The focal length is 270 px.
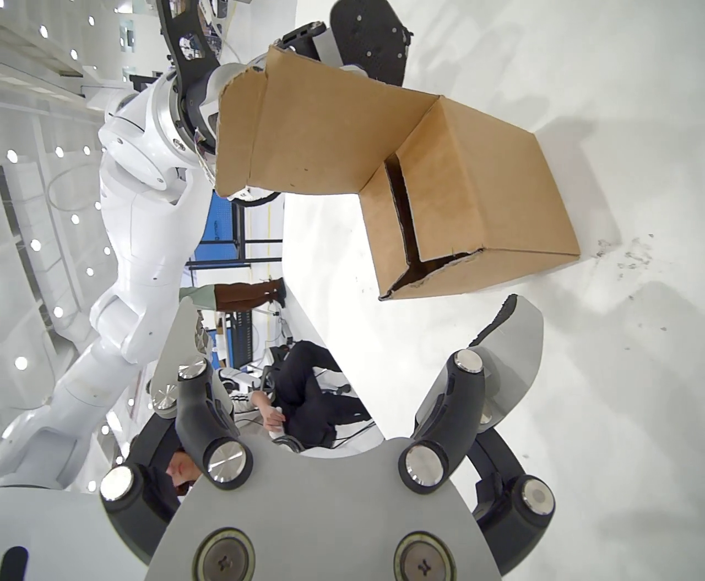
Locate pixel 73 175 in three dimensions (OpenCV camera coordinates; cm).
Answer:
(-416.9, -169.7, 392.8)

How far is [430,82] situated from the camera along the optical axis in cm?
21.4

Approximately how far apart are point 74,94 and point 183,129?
19.585 ft

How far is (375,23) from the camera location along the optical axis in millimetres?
149

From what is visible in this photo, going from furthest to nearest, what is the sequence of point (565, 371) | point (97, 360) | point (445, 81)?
point (97, 360) > point (445, 81) > point (565, 371)

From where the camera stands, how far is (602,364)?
0.128m

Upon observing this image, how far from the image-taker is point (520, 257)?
0.387 ft

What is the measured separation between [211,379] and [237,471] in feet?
0.125

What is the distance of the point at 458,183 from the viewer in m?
0.111

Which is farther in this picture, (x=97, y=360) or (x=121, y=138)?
(x=97, y=360)

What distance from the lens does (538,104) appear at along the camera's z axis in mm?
144

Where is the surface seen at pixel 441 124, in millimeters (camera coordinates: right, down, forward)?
(48, -73, 116)

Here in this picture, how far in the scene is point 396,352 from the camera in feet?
0.976

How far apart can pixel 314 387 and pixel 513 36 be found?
121.3 centimetres

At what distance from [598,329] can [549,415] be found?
2.52 inches

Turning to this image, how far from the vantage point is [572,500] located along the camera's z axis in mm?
142

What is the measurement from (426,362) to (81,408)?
1.614ft

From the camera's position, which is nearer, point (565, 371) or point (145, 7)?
point (565, 371)

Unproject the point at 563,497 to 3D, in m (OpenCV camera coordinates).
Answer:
(0.143, 0.136, 0.147)

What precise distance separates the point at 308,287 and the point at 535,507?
49.2 centimetres

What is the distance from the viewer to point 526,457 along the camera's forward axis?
0.554 ft

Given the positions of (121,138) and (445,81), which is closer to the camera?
(445,81)

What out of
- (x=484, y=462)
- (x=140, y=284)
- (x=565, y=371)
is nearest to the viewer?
(x=484, y=462)
